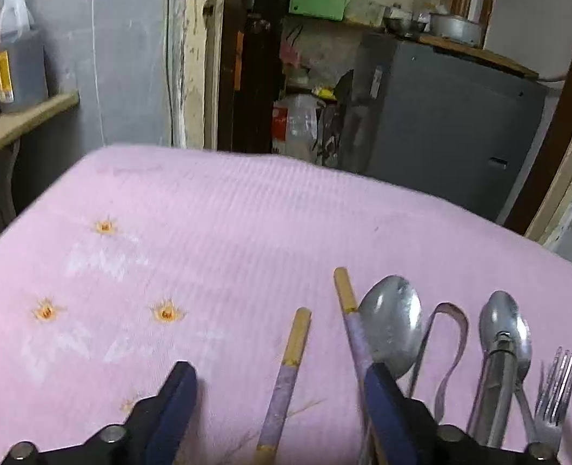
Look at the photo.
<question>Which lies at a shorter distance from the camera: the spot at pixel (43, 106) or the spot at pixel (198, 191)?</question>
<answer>The spot at pixel (198, 191)</answer>
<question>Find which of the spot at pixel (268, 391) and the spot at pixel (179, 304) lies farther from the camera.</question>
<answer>The spot at pixel (179, 304)</answer>
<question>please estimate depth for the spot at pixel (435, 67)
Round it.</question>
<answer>28 inches</answer>
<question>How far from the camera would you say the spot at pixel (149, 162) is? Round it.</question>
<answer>10 inches</answer>
